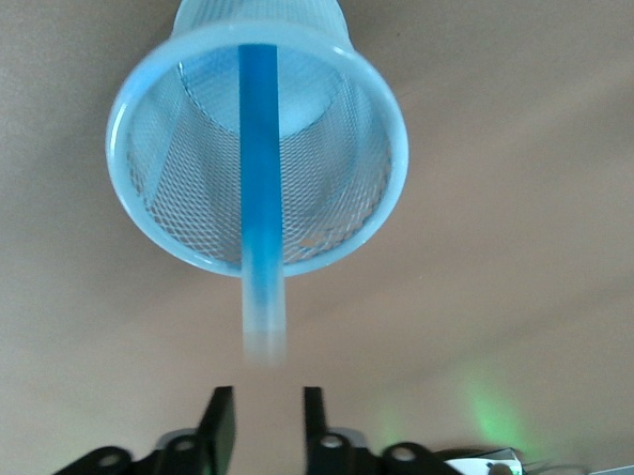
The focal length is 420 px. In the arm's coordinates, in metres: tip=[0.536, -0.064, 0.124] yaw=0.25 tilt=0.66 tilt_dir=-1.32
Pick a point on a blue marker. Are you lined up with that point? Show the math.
Blue marker: at (260, 203)
Where the gripper would land if it went straight down: (274, 208)
Error right in the image ≈ -0.001 m
Error up in the image ≈ 0.069 m
Image right, in the arm's axes = (cos(yaw), sin(yaw)) = (cos(0.25), sin(0.25)) = (0.969, 0.247)
Image up, in the arm's axes = (-sin(yaw), cos(yaw)) = (-0.247, 0.969)
Move = error right × image right + error up × image up = -0.001 × (0.969, 0.247) + 0.069 × (-0.247, 0.969) = (-0.018, 0.067) m
Target = tip + move = (0.536, -0.064) + (-0.018, 0.067) = (0.518, 0.003) m
Length of the move = √((-0.018)² + 0.067²) = 0.069 m
Lined up (within 0.02 m)? 0.069 ≥ 0.02, so no
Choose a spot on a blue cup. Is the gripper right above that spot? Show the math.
Blue cup: at (372, 96)
Where the gripper would land if it went straight down: (274, 208)
Error right in the image ≈ 0.033 m
Error up in the image ≈ 0.109 m
Image right, in the arm's axes = (cos(yaw), sin(yaw)) = (cos(0.25), sin(0.25)) = (0.969, 0.247)
Image up, in the arm's axes = (-sin(yaw), cos(yaw)) = (-0.247, 0.969)
Move = error right × image right + error up × image up = 0.033 × (0.969, 0.247) + 0.109 × (-0.247, 0.969) = (0.005, 0.114) m
Target = tip + move = (0.536, -0.064) + (0.005, 0.114) = (0.541, 0.050) m
Length of the move = √(0.005² + 0.114²) = 0.114 m
Lined up (within 0.02 m)? 0.114 ≥ 0.02, so no
